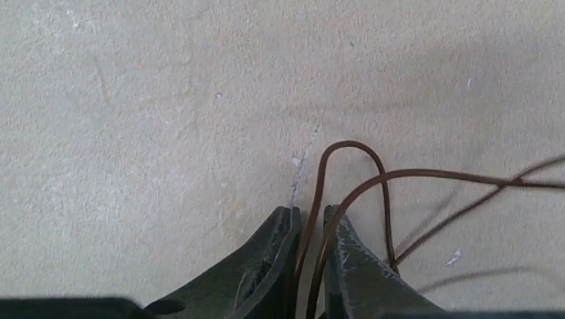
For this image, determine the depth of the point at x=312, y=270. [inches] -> 6.1 in
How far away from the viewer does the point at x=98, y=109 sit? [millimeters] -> 154 mm
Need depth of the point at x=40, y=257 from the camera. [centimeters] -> 15.5 cm
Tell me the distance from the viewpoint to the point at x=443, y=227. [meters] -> 0.155 m
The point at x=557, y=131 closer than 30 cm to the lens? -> Yes
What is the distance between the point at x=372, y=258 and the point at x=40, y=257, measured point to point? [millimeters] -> 109 mm
